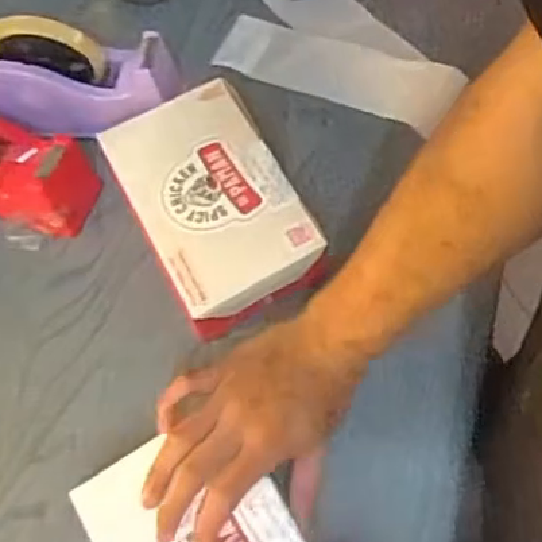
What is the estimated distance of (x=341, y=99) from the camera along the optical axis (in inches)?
27.39

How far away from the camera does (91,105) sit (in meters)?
0.677

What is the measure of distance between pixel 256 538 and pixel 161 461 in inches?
3.01

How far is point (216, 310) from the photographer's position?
0.599 metres

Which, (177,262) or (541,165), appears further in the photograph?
(177,262)

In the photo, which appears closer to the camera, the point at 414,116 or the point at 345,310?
the point at 345,310

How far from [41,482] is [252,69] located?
0.366 meters

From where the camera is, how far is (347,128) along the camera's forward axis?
684 mm

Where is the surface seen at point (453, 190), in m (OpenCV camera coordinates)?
(0.098, -0.043, 0.435)

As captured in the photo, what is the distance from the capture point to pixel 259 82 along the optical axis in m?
0.711

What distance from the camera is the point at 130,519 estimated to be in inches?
21.83

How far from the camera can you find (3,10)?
77.3 cm

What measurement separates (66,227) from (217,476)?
24.7 cm

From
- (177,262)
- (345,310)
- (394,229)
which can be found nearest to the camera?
(394,229)

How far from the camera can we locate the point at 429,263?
1.552ft

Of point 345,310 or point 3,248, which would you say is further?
point 3,248

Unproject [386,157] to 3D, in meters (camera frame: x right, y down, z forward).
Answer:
(0.097, -0.096, 0.682)

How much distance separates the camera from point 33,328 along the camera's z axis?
66.3 centimetres

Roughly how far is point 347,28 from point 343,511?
416 millimetres

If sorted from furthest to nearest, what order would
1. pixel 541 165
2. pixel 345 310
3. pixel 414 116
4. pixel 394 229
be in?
pixel 414 116, pixel 345 310, pixel 394 229, pixel 541 165

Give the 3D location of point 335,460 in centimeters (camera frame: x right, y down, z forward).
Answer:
(4.9, 13.8, 63.3)

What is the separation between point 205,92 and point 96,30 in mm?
203

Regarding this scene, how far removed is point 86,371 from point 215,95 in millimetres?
232
